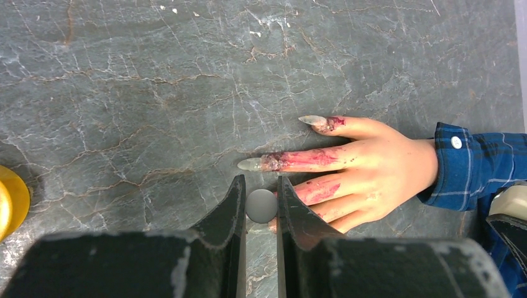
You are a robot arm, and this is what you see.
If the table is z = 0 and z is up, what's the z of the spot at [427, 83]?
0.0 cm
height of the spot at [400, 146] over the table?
3.7 cm
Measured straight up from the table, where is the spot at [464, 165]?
5.4 cm
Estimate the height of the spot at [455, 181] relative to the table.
5.1 cm
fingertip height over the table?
3.8 cm
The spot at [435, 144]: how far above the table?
4.4 cm
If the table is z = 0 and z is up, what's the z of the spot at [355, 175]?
3.1 cm
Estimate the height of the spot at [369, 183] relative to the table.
3.5 cm
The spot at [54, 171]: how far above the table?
0.0 cm
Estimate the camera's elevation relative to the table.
16.5 cm
